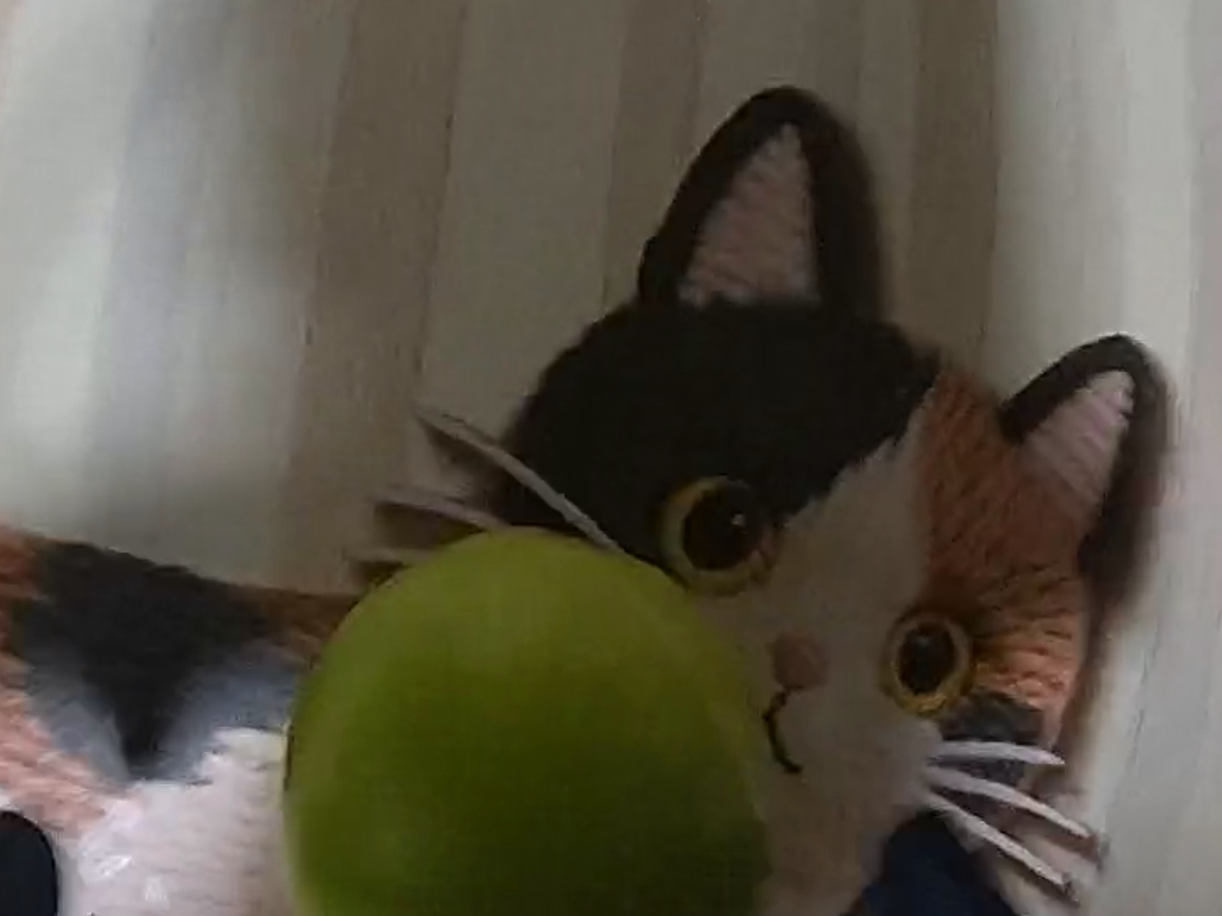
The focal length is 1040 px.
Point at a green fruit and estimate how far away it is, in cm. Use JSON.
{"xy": [526, 839], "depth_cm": 9.5}
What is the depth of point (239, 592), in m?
0.136
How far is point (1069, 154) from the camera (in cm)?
13.6
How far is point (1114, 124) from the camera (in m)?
0.136
